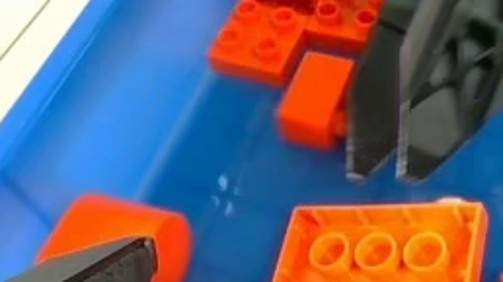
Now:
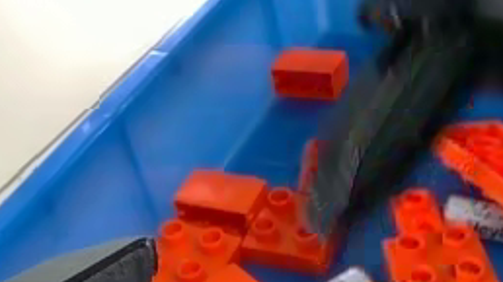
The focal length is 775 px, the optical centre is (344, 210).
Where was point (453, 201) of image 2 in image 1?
out of view
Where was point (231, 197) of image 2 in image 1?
out of view
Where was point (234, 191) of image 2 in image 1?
out of view
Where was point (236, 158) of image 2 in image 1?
out of view
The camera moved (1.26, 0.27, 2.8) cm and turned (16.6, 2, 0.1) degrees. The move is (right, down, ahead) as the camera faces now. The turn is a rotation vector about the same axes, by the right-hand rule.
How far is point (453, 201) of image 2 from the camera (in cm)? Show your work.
In image 1: out of view, so can't triangulate
Depth ≈ 27.0 cm
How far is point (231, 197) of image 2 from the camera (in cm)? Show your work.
In image 1: out of view, so can't triangulate
Depth ≈ 27.1 cm
